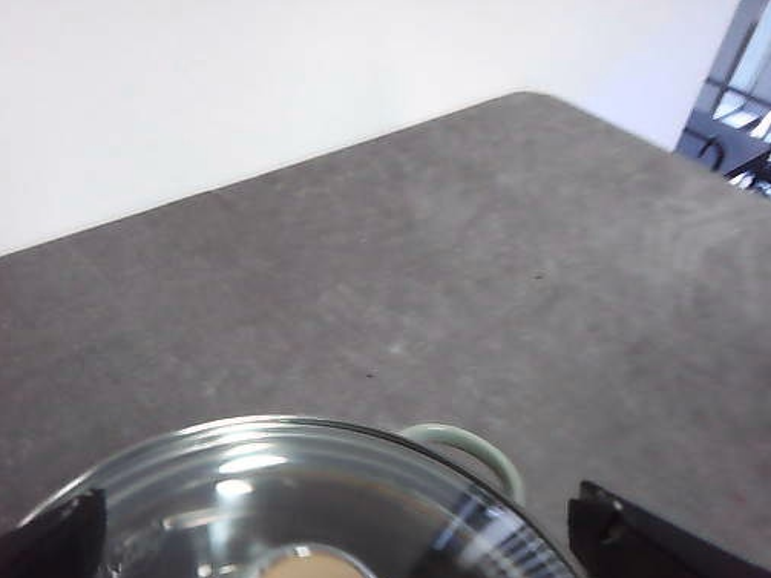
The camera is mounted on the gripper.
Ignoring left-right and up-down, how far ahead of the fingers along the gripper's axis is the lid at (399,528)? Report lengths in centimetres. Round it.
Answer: 15 cm.
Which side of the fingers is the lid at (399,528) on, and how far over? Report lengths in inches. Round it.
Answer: 1 in right.
